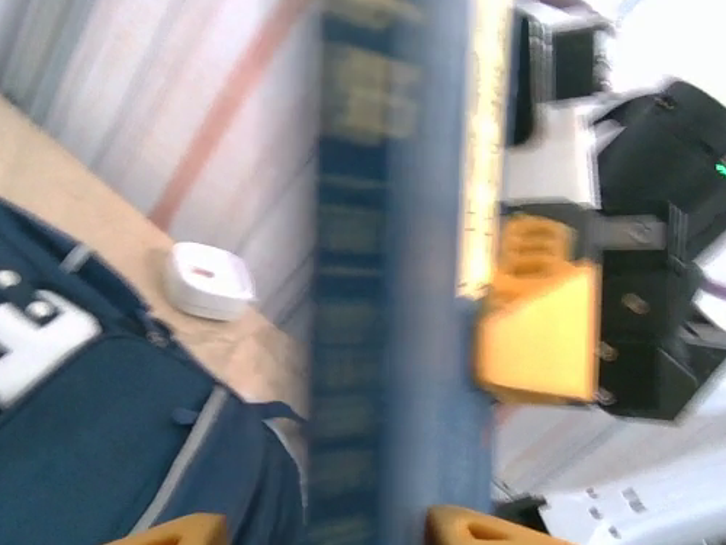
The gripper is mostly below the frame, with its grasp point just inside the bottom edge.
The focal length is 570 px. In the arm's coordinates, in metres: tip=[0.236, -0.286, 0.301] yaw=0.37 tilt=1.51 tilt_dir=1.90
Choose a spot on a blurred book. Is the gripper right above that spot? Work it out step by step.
Blurred book: pixel (385, 346)
Going straight down, the gripper lands at: (326, 541)
Error right in the image ≈ -0.011 m (measured parallel to the ground, though from here the point appears right of the landing spot)
Error up in the image ≈ 0.010 m
Image right, in the arm's axes = (cos(yaw), sin(yaw)) = (cos(0.37), sin(0.37)) = (0.932, 0.362)
Image up, in the arm's axes = (-sin(yaw), cos(yaw)) = (-0.362, 0.932)
Move = error right × image right + error up × image up = -0.011 × (0.932, 0.362) + 0.010 × (-0.362, 0.932) = (-0.014, 0.005) m
Target = tip + move = (0.236, -0.286) + (-0.014, 0.005) = (0.222, -0.281) m
Length of the move = √((-0.014)² + 0.005²) = 0.015 m
Lined up (within 0.02 m)? 0.015 < 0.02, so yes
